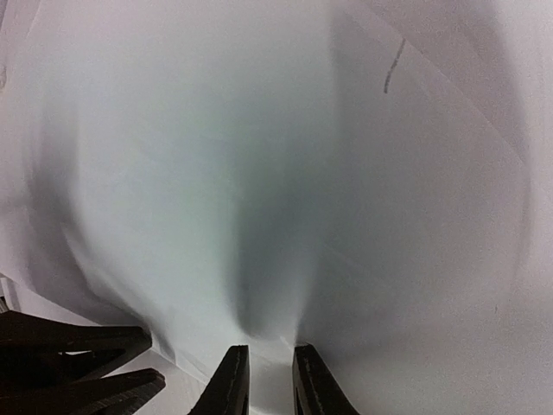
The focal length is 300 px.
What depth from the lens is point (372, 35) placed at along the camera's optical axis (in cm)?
7.1

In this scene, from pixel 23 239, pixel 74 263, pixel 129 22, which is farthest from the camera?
pixel 23 239

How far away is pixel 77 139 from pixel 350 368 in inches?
7.27

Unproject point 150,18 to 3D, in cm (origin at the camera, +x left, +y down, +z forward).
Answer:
(5.5, -8.7, 11.1)

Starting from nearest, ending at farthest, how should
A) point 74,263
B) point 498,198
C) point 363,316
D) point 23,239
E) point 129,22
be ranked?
point 498,198
point 363,316
point 129,22
point 74,263
point 23,239

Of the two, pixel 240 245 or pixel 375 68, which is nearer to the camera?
pixel 375 68

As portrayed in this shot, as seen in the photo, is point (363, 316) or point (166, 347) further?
point (166, 347)

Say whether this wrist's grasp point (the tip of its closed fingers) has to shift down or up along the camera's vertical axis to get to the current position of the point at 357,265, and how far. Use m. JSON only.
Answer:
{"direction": "up", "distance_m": 0.035}

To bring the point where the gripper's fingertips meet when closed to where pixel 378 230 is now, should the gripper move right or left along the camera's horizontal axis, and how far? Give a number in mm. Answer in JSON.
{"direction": "right", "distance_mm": 28}

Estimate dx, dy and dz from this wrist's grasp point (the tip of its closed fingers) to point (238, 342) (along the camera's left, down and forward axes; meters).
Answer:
(0.014, 0.001, 0.013)

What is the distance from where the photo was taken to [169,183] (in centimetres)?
11.5

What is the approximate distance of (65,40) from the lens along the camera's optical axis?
0.530ft

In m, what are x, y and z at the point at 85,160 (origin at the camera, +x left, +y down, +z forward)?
(0.107, -0.028, 0.149)

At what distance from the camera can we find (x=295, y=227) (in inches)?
3.55

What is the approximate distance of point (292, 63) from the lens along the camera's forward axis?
0.083 meters

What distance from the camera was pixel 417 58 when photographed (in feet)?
0.218

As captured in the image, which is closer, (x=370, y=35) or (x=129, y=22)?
(x=370, y=35)

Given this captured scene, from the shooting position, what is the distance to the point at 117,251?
14.1cm

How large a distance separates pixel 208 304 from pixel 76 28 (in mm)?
202

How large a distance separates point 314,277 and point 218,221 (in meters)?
0.039

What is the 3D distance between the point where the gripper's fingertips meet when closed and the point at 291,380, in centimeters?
1.4

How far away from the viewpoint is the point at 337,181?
0.271 feet

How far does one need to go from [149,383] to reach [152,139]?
0.109 metres

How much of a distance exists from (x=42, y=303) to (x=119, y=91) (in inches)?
10.16

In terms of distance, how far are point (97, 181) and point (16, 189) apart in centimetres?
21.2

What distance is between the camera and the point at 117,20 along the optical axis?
0.124 metres

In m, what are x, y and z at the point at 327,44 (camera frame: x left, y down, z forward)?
(-0.017, -0.048, 0.078)
